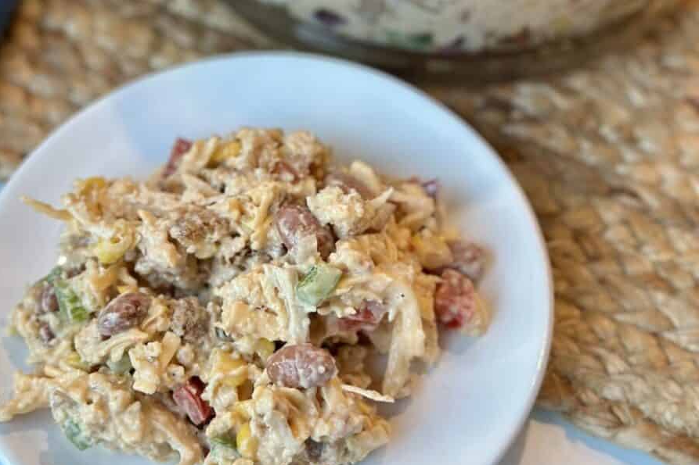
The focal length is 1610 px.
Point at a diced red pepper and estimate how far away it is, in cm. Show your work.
Position in the image: (455, 300)
Opposite edges: (452, 269), (456, 329)
Size in pixels = √((456 - 452)² + (329 - 269)²) = 60 px
True size ≈ 1.6 cm
Distance from the camera = focal length · true size / size in pixels = 1610 · 1.6 / 60 = 42.9 cm
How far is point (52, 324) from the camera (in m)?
0.43
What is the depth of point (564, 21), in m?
0.49
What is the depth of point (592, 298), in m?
0.46
